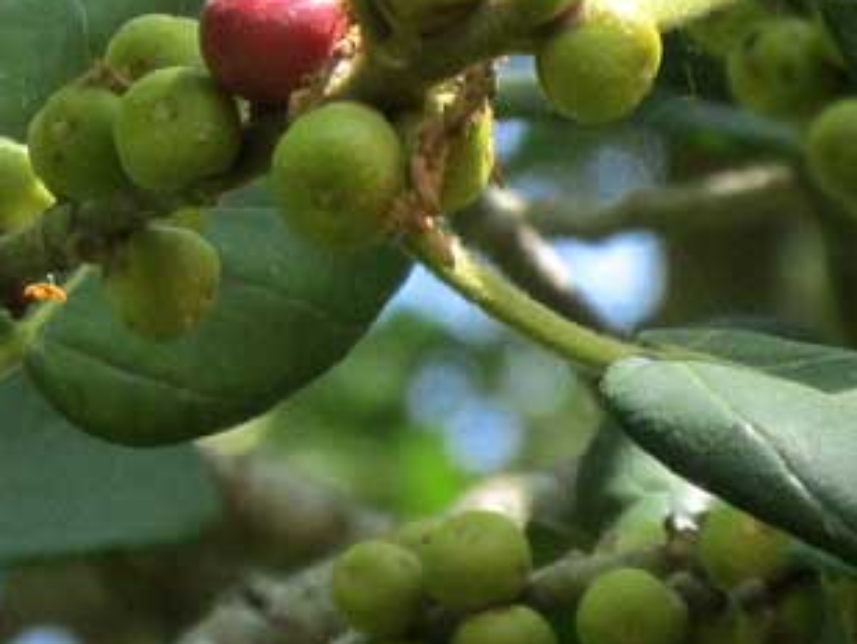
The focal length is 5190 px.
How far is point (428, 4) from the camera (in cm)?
43.9
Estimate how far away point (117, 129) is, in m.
0.450
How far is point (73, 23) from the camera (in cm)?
53.7
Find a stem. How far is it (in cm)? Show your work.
Location: (511, 301)
Edges: (403, 237), (619, 362)
Span in pixels = √((619 − 403)² + (362 − 237)²) = 250 px
Actual span ≈ 2.2 cm
Depth = focal length × actual span ÷ span in pixels = 5190 × 2.2 ÷ 250 = 45.7 cm
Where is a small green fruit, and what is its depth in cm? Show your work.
Location: (339, 176)
Edges: (339, 101), (339, 248)
Span in pixels = 248 − 101 = 147 px
Actual span ≈ 1.2 cm
Depth = focal length × actual span ÷ span in pixels = 5190 × 1.2 ÷ 147 = 42.4 cm
